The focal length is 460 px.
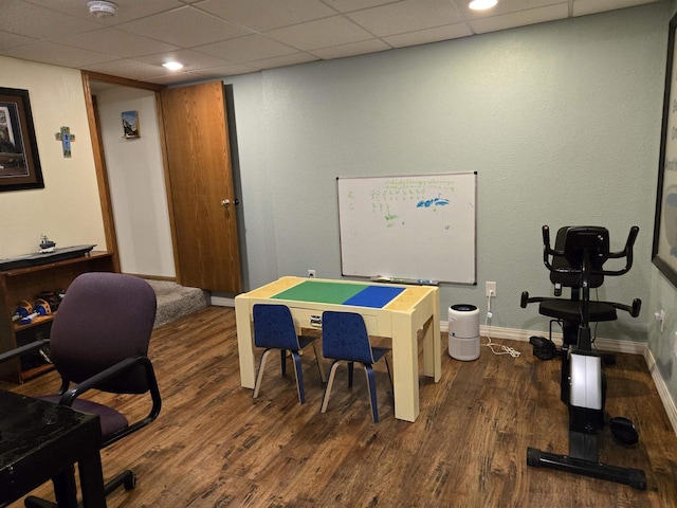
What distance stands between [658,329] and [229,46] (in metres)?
3.49

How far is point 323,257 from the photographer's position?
14.4ft

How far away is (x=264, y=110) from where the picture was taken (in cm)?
437

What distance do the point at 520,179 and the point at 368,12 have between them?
1.63 m

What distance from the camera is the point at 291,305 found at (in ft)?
9.05

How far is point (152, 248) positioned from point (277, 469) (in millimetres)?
3745

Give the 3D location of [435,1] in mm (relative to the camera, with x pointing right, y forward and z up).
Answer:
(566, 2707, 1475)

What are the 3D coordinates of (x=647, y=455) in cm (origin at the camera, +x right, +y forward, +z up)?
(146, 219, -95)

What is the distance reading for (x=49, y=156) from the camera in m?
3.75

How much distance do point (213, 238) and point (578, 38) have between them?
140 inches

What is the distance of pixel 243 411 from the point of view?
2775mm

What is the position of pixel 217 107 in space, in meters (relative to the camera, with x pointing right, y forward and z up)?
(-1.15, 4.41, 1.40)

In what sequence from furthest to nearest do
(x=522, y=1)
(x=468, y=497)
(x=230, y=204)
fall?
(x=230, y=204), (x=522, y=1), (x=468, y=497)

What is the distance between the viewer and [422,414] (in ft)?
8.67

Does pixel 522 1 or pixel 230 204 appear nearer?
pixel 522 1

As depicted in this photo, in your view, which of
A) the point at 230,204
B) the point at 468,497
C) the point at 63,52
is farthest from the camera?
the point at 230,204

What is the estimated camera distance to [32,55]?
11.3 feet

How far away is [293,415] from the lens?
8.84 ft

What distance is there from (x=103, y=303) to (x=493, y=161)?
285 cm

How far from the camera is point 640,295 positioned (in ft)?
10.6

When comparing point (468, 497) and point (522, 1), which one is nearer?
point (468, 497)

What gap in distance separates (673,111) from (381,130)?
2000 millimetres
